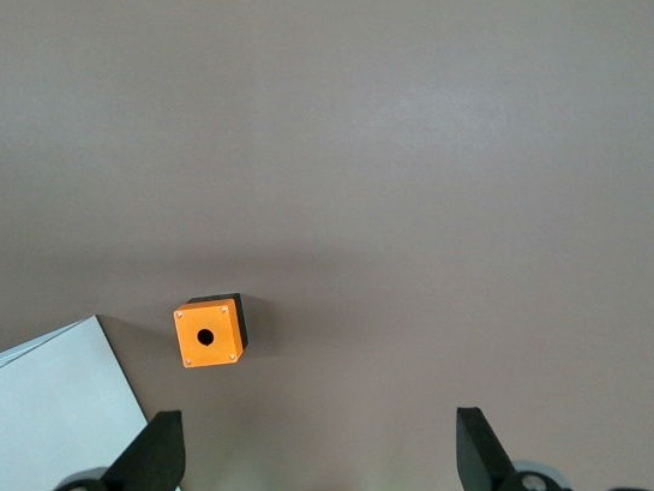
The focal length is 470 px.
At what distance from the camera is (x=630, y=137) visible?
57.9cm

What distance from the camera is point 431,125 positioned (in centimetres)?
59.8

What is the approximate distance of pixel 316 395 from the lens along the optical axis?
67.4 centimetres

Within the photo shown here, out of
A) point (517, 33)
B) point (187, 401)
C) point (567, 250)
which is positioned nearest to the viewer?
point (517, 33)

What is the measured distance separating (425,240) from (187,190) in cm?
32.9

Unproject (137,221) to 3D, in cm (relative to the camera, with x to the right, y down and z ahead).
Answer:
(-26.1, -3.3, 65.1)

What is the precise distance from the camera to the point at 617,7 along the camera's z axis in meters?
0.56

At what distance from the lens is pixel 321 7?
58.5 centimetres

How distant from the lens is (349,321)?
652mm

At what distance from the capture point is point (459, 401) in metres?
0.66

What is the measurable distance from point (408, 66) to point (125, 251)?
0.46 meters

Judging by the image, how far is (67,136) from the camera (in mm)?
639

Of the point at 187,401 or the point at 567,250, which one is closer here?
the point at 567,250

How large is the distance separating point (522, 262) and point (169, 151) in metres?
0.50

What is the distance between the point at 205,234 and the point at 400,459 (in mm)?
433

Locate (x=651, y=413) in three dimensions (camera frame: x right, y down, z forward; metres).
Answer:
(0.466, 0.242, 0.639)

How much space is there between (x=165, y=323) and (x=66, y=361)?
132 mm

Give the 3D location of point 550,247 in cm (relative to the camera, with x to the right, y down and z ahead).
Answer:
(30.2, 0.3, 61.2)

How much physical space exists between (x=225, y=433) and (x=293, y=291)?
24.5 cm

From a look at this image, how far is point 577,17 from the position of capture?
0.56m

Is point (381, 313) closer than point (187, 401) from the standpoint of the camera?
Yes

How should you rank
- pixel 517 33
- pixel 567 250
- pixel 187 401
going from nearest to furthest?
pixel 517 33 → pixel 567 250 → pixel 187 401

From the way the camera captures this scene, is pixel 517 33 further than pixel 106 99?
No
